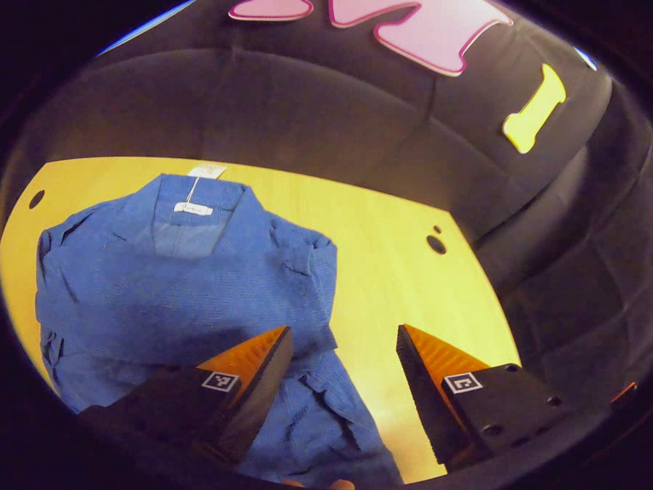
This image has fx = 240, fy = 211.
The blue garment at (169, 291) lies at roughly 8.2 inches from the camera.
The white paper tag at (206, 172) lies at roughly 13.8 inches from the camera.
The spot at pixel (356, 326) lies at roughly 11.3 inches from the camera.
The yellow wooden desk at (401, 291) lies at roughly 13.9 inches from the camera.
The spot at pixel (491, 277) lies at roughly 29.2 inches from the camera.
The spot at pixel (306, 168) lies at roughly 16.4 inches from the camera.
